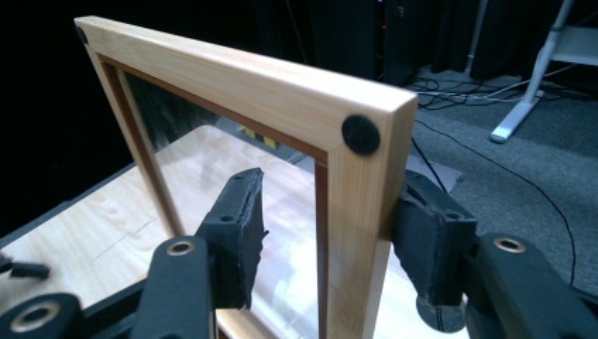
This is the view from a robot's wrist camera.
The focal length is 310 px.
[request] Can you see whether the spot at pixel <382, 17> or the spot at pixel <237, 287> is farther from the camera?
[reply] spot at pixel <382, 17>
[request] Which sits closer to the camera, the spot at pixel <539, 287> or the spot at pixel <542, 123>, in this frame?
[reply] spot at pixel <539, 287>
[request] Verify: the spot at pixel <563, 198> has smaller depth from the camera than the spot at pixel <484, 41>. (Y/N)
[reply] Y
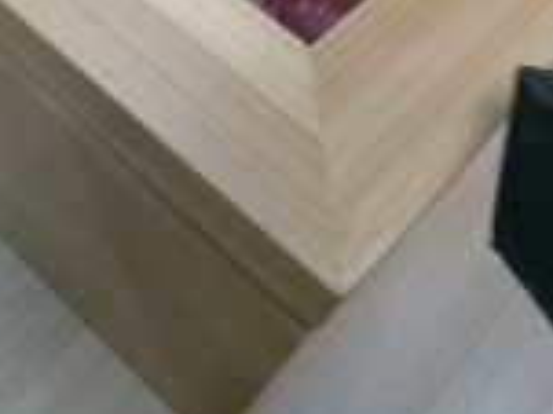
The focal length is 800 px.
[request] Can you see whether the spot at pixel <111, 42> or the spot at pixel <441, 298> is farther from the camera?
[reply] spot at pixel <441, 298>
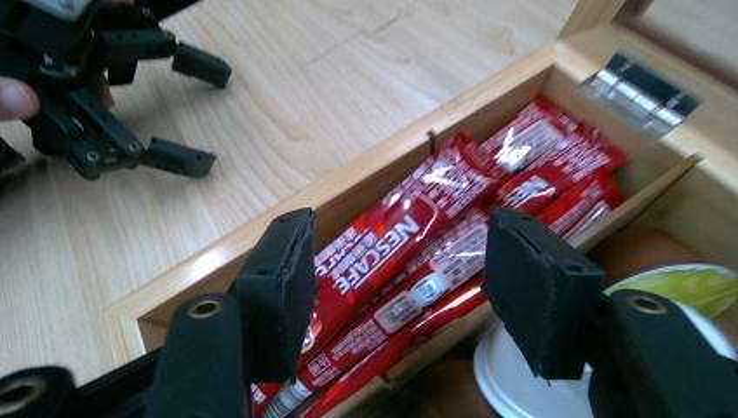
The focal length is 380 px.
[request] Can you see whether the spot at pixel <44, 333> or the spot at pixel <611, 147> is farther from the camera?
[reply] spot at pixel <44, 333>
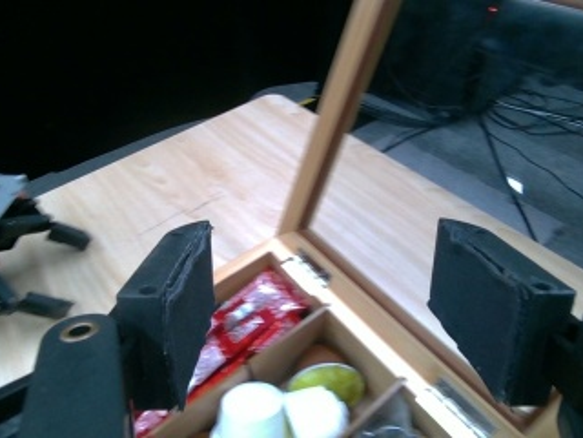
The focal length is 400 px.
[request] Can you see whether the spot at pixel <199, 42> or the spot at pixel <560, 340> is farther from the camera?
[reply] spot at pixel <199, 42>
